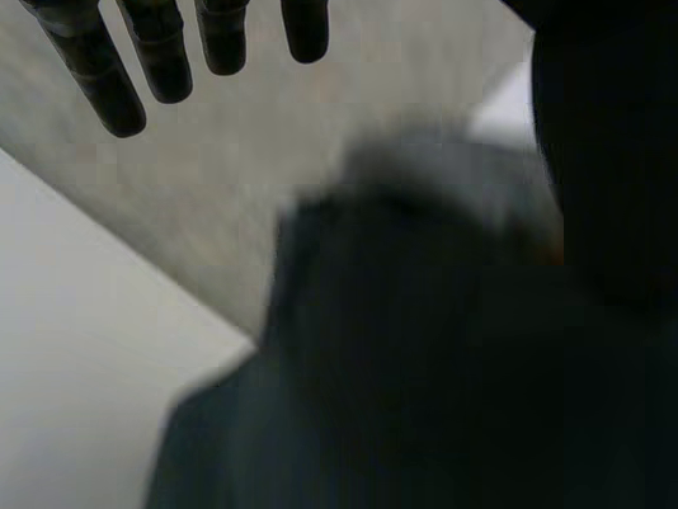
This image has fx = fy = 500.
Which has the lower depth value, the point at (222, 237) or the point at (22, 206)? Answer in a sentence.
Pretty sure it's the point at (22, 206).
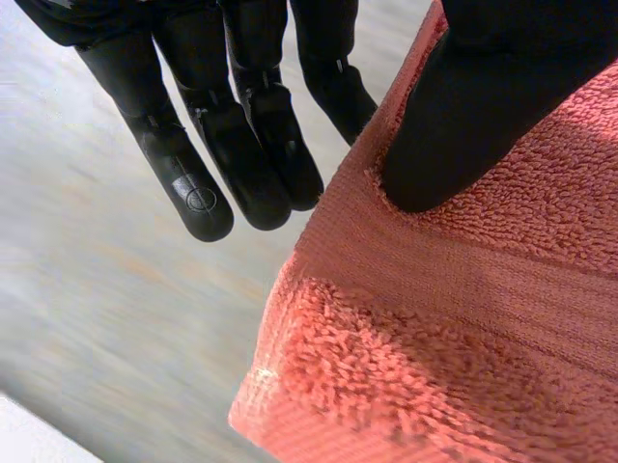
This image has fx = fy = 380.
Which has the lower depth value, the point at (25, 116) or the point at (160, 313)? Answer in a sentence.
Pretty sure it's the point at (160, 313).
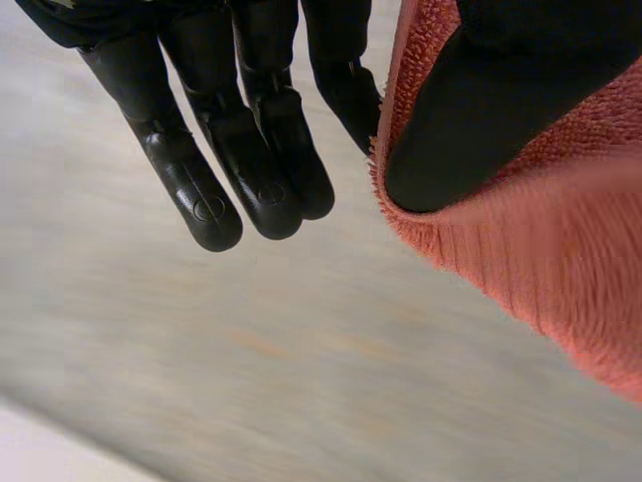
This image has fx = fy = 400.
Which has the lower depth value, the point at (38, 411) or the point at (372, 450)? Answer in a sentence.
Pretty sure it's the point at (372, 450).
